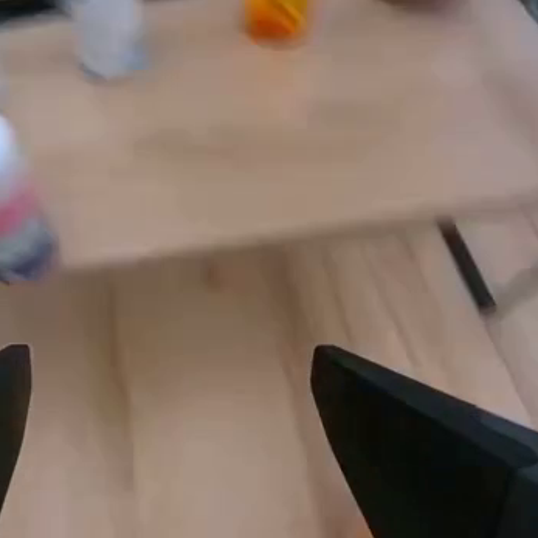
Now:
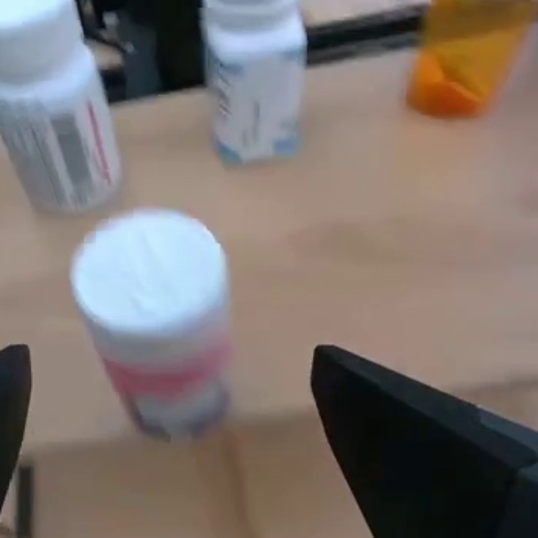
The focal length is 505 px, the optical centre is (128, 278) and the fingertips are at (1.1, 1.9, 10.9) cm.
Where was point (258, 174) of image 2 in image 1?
[115, 89]
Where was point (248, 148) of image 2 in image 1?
[102, 66]
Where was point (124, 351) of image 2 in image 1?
out of view
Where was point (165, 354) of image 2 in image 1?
out of view
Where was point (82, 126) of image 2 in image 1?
out of view
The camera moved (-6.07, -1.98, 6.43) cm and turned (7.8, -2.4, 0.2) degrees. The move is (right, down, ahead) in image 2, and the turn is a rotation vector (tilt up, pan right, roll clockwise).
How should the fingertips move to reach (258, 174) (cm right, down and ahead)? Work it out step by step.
In image 1: (115, 89)
Lens distortion: small
Corrected for the turn = (115, 89) rotated by (-7.8, 2.4, -0.2) degrees = (136, 164)
Shift in x = 136 − 258 = -122 px
Pixels from centre = 136 − 128 = 8 px
Depth = (focal length × move right − pixels from centre × move ahead) ÷ shift = (505 × (-6.07) − 8 × 6.43) ÷ (-122) = (-3065.35 − 51.44) ÷ (-122) = -3116.79 ÷ (-122) = 25.5 cm
Right of the camera = (x − centre x) × depth ÷ focal length = (258 − 128) × 25.5 ÷ 505 = 6.6 cm
Down from the camera = (y − centre y) × depth ÷ focal length = (174 − 278) × 25.5 ÷ 505 = -5.3 cm
From the fingertips = (right, down, depth) − fingertips = (6.6, -5.3, 25.5) − (1.1, 1.9, 10.9) = (5.5, -7.2, 14.6) cm
Between the fingers? no
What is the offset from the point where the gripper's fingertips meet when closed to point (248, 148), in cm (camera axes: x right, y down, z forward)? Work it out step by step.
In image 1: (102, 66)
Lens distortion: small
Corrected for the turn = (102, 66) rotated by (-7.8, 2.4, -0.2) degrees = (123, 143)
Shift in x = 123 − 248 = -125 px
Pixels from centre = 123 − 128 = -5 px
Depth = (focal length × move right − pixels from centre × move ahead) ÷ shift = (505 × (-6.07) − (-5) × 6.43) ÷ (-125) = (-3065.35 − (-32.15)) ÷ (-125) = -3033.2 ÷ (-125) = 24.3 cm
Right of the camera = (x − centre x) × depth ÷ focal length = (248 − 128) × 24.3 ÷ 505 = 5.8 cm
Down from the camera = (y − centre y) × depth ÷ focal length = (148 − 278) × 24.3 ÷ 505 = -6.3 cm
From the fingertips = (right, down, depth) − fingertips = (5.8, -6.3, 24.3) − (1.1, 1.9, 10.9) = (4.7, -8.2, 13.4) cm
Between the fingers? no
